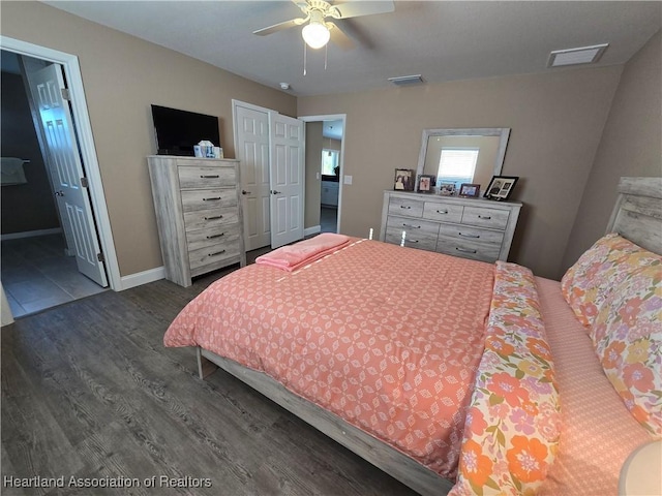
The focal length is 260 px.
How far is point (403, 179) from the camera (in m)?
3.420
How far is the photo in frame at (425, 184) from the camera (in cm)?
333.0
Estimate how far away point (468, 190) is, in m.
3.061
